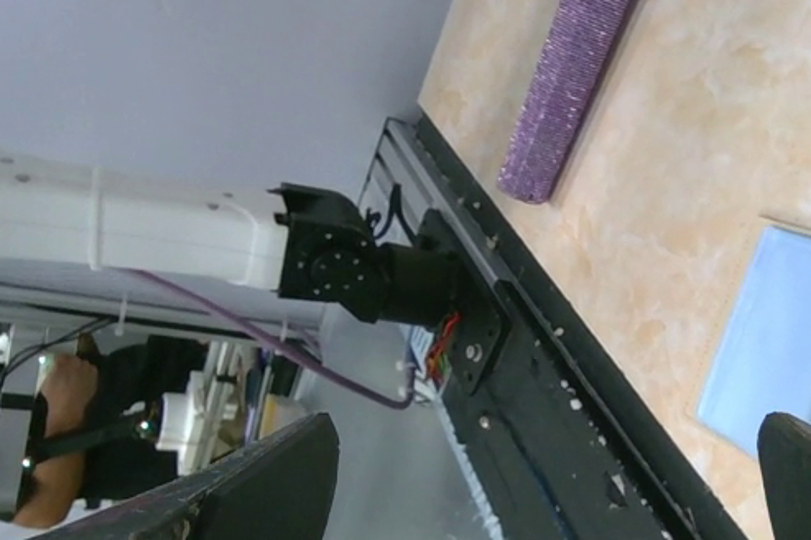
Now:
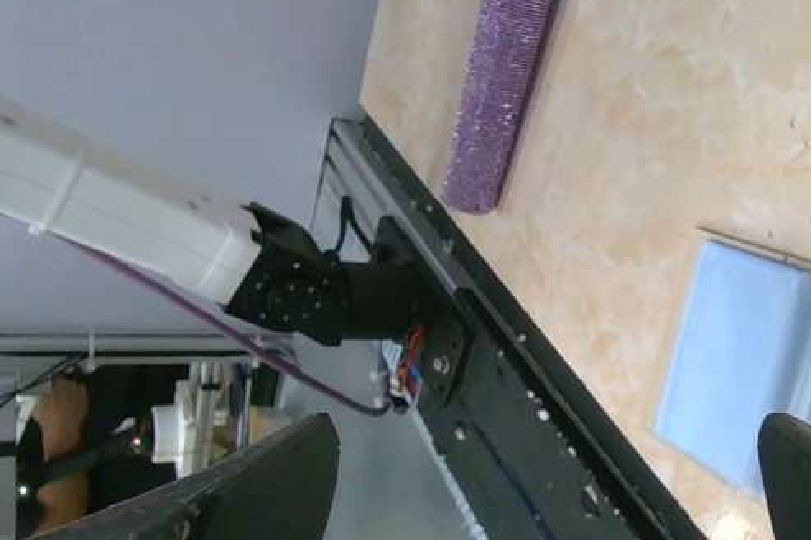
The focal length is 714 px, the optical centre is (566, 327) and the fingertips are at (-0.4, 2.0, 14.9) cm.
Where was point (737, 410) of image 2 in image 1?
[786, 396]
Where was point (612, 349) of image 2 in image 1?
[657, 338]
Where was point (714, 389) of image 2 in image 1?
[764, 374]
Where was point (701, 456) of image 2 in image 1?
[742, 443]
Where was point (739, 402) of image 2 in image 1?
[789, 387]
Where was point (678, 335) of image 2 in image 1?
[729, 322]
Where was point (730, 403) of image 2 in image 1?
[779, 388]
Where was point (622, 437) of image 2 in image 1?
[658, 426]
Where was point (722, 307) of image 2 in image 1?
[780, 292]
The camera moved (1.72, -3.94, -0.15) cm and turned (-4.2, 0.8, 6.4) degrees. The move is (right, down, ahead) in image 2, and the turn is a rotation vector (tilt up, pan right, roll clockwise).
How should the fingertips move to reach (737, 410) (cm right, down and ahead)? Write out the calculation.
Match in image 1: (786, 396)
Lens distortion: small
With the camera's turn undone = (786, 396) rotated by (4.2, -0.8, -6.4) degrees = (778, 319)
Shift in y = 319 - 410 = -91 px
Pixels from centre = 319 - 327 = -8 px
Depth = (focal length · move down - pixels from centre · move ahead) / shift = (714 · (-3.94) - (-8) · (-0.15)) / (-91) = (-2813.16 - 1.2) / (-91) = -2814.36 / (-91) = 30.9 cm
Right of the camera = (x - centre x) · depth / focal length = (737 - 566) · 30.9 / 714 = 7.4 cm
Down from the camera = (y - centre y) · depth / focal length = (410 - 327) · 30.9 / 714 = 3.6 cm
Offset = (right, down, depth) - fingertips = (7.4, 3.6, 30.9) - (-0.4, 2.0, 14.9) = (7.8, 1.6, 16.0) cm
Between the fingers? no
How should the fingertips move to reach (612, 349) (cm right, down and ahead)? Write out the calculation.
Match in image 1: (657, 338)
Lens distortion: small
With the camera's turn undone = (657, 338) rotated by (4.2, -0.8, -6.4) degrees = (645, 276)
Shift in y = 276 - 349 = -73 px
Pixels from centre = 276 - 327 = -51 px
Depth = (focal length · move down - pixels from centre · move ahead) / shift = (714 · (-3.94) - (-51) · (-0.15)) / (-73) = (-2813.16 - 7.65) / (-73) = -2820.81 / (-73) = 38.6 cm
Right of the camera = (x - centre x) · depth / focal length = (612 - 566) · 38.6 / 714 = 2.5 cm
Down from the camera = (y - centre y) · depth / focal length = (349 - 327) · 38.6 / 714 = 1.2 cm
Offset = (right, down, depth) - fingertips = (2.5, 1.2, 38.6) - (-0.4, 2.0, 14.9) = (2.9, -0.8, 23.7) cm
Between the fingers? no
